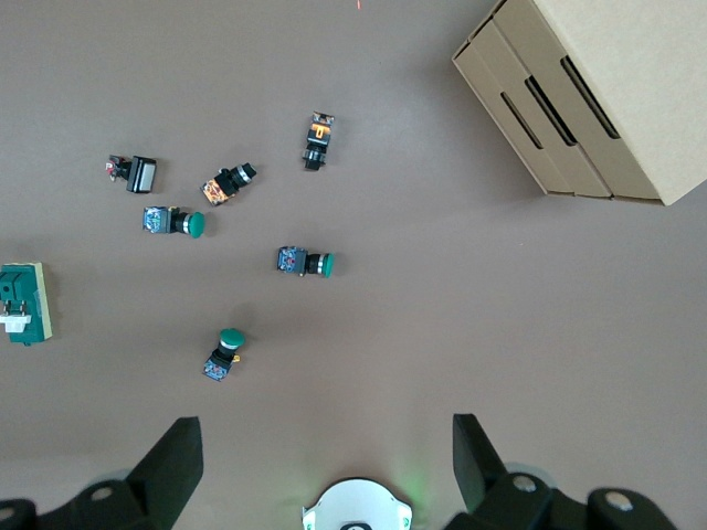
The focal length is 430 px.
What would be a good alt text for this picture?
A robot's black gripper fingers reach over a grey surface scattered with small electrical-looking parts.
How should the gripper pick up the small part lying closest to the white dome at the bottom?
Grip it gently across its narrow black body, without pressing on its round cap.
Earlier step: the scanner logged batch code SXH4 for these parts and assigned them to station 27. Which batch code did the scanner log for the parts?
The scanner logged batch code SXH4.
i need the depth for the green-capped buttons at column 194, row 224
0.609 m
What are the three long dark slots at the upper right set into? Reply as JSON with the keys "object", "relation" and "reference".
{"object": "three long dark slots", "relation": "in", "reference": "front of the beige box"}
Is it the case that point column 44, row 464 is closer to the camera than point column 71, row 43? Answer yes or no.
No
Depth comparison between point column 631, row 445 and point column 683, row 35: which is farther?
Point column 631, row 445
